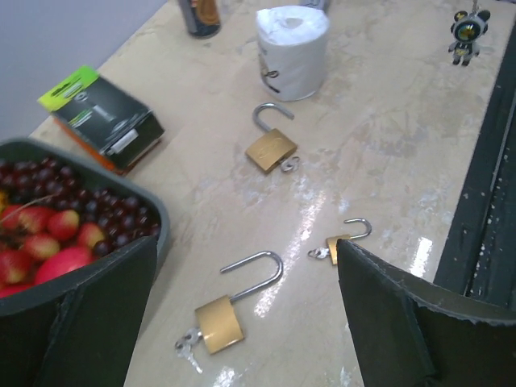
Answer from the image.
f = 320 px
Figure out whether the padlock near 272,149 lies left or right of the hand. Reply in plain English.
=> For alignment with the padlock near 272,149, the direction of travel is right.
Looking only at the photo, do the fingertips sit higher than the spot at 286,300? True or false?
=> True.
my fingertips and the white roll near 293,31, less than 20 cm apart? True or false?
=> False.
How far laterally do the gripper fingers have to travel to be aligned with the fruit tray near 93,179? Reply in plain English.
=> Seen from the wrist camera, the fruit tray near 93,179 is offset from the fingertips by 24.4 cm to the left.
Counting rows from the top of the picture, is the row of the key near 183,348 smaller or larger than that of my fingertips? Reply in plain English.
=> The row number is larger for the key near 183,348.
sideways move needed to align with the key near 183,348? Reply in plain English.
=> To line the gripper up with the key near 183,348, it needs to move 8.8 cm to the left.
